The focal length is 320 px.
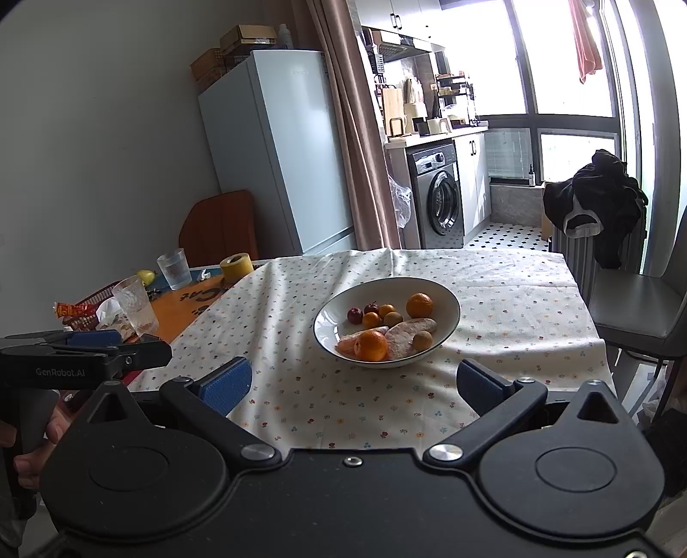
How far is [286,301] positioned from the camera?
612 millimetres

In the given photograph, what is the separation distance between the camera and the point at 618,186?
2.749 ft

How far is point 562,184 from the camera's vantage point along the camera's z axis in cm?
106.9

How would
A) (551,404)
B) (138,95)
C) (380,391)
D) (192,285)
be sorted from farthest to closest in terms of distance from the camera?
(138,95) > (192,285) > (380,391) > (551,404)

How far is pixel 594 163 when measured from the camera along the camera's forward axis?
933 millimetres

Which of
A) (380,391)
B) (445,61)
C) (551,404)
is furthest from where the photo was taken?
(445,61)

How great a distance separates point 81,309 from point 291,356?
2.269 ft

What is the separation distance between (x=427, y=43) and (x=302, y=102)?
5.019 ft

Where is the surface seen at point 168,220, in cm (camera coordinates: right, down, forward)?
(-87.2, -29.5, 132.1)

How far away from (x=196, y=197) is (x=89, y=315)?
0.94 m

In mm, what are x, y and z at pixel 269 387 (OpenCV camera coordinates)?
(-111, 140, 403)

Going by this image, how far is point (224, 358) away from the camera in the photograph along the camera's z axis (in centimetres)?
47.7

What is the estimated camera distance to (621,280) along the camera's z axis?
2.897 ft

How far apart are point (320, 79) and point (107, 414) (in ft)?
4.77

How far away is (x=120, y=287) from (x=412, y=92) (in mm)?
2624

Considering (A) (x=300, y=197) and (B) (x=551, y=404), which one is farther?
(A) (x=300, y=197)

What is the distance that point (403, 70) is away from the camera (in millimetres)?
2417

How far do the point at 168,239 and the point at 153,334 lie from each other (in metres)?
0.93

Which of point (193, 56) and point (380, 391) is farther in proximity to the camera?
point (193, 56)

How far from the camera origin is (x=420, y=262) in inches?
25.64

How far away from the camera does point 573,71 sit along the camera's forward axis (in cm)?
166.7

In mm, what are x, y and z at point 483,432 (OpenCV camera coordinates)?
(30, 34, 63)

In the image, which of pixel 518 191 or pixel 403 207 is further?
pixel 518 191
